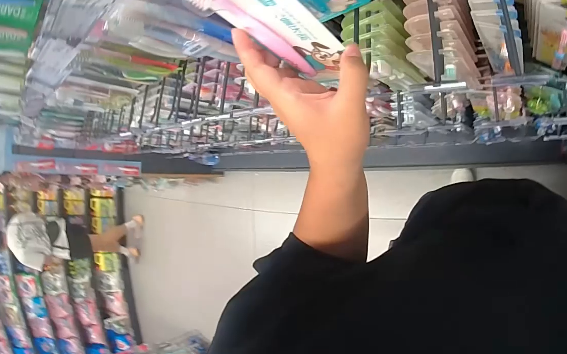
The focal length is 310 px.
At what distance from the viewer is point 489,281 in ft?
0.999

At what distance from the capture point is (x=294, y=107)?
22.9 centimetres

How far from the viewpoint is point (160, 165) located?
1756 millimetres

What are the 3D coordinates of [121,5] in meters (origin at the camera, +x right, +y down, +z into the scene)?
(-0.159, -0.146, 0.228)

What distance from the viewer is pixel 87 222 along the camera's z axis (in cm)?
268.3

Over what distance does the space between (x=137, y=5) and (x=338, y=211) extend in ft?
0.879

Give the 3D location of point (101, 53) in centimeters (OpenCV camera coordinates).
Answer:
(-29.0, -17.1, 39.4)

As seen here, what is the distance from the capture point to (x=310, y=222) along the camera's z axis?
0.302 m

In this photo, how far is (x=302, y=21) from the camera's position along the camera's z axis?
0.660 feet

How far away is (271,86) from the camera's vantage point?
229 millimetres

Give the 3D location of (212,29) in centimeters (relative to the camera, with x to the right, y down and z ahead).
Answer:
(-8.3, -15.4, 30.8)

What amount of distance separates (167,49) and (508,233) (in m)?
0.524

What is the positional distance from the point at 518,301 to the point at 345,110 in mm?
330

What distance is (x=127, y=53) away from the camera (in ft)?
1.388

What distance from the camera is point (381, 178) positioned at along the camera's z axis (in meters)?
1.218
